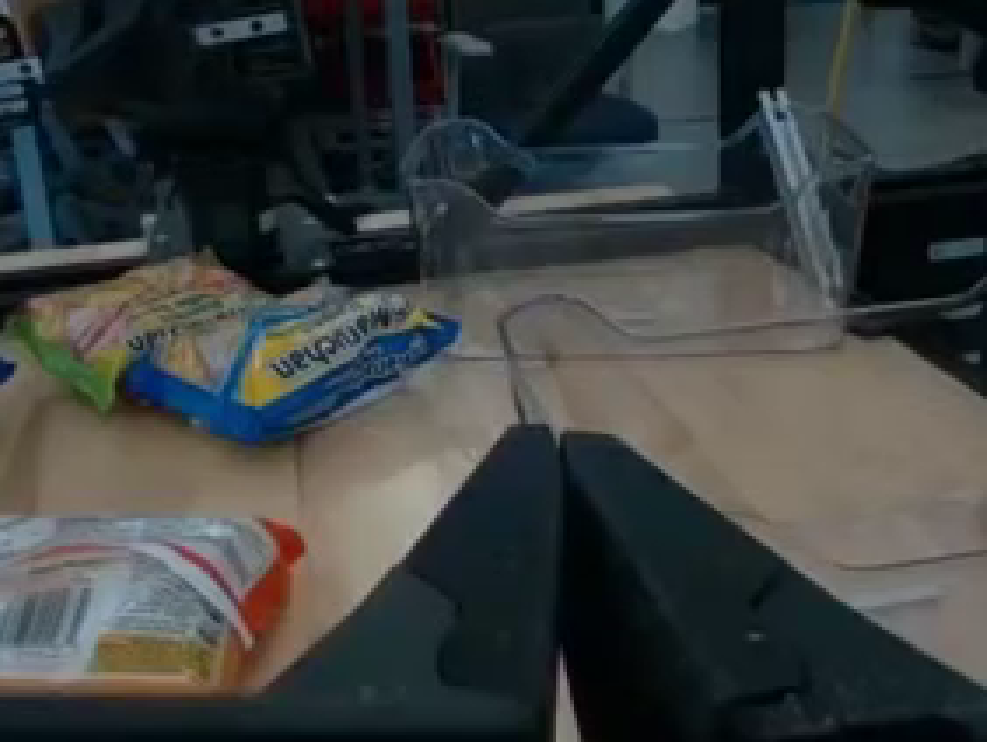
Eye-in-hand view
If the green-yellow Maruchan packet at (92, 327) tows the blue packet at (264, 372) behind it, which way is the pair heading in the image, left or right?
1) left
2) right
1)
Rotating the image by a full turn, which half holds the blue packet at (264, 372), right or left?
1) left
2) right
1)
